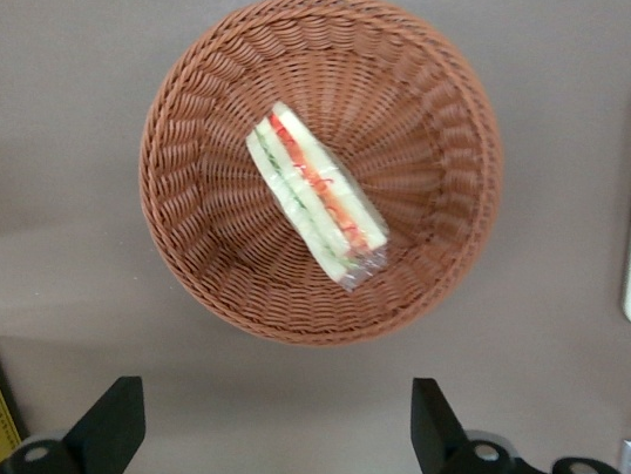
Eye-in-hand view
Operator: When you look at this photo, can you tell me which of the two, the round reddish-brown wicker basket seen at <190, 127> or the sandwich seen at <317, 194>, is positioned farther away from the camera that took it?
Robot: round reddish-brown wicker basket
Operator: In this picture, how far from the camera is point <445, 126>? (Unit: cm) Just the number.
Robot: 38.0
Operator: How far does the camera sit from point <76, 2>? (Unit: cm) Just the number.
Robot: 36.8
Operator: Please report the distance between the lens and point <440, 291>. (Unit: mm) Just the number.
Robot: 399
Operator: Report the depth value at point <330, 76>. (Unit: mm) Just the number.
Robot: 377
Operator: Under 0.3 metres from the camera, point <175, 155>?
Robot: Nope.
